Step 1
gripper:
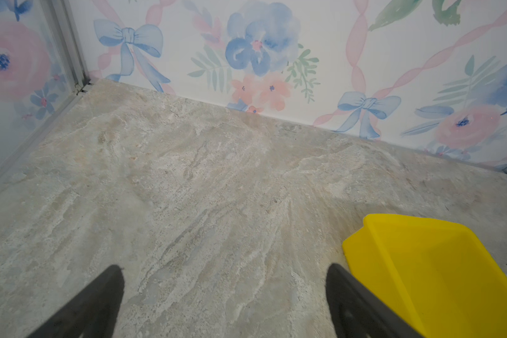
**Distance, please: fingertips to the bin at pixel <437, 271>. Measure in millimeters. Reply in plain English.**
The bin at pixel <437, 271> is 444 mm away.

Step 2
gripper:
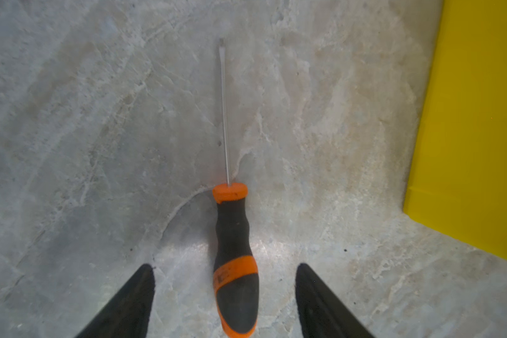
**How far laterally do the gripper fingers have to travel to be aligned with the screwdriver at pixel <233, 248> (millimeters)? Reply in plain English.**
5 mm to the right.

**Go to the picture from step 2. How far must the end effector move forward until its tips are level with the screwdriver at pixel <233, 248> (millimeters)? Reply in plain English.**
It's 19 mm.

